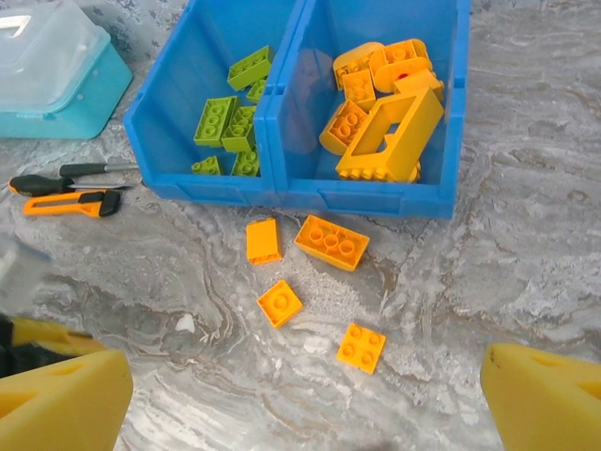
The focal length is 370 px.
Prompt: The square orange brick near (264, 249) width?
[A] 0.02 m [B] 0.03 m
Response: [B]

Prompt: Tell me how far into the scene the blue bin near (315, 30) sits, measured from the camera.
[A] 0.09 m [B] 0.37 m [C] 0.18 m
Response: [B]

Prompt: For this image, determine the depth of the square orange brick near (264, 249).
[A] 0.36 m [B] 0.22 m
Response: [A]

